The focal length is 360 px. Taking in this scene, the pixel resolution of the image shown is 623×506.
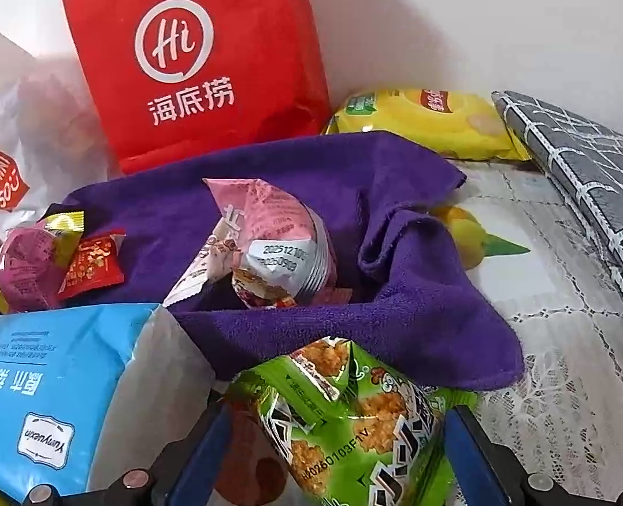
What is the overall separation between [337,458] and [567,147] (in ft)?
0.807

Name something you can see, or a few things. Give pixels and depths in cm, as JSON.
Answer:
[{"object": "purple towel", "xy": [389, 299], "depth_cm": 12.5}, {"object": "green snack bag", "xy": [366, 443], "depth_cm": 8.6}]

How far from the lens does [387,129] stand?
11.57 inches

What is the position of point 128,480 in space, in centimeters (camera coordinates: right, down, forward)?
(-4.5, 5.1, 6.3)

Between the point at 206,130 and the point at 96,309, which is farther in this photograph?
the point at 206,130

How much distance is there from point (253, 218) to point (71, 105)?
1.210 feet

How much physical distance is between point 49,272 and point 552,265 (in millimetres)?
333

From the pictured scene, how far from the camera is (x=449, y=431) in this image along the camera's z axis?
3.69 inches

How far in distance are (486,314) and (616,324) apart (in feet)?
0.265

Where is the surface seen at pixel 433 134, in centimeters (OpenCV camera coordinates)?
(10.3, -10.8, 29.0)

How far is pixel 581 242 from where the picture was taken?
18.5 centimetres

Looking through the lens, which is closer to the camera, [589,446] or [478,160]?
[589,446]

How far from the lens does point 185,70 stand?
28.0 centimetres

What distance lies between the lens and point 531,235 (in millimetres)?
195

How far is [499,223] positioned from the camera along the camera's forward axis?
20.9cm

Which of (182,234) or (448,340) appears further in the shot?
(182,234)

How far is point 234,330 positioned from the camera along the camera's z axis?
132 millimetres

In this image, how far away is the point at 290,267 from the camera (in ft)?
0.445
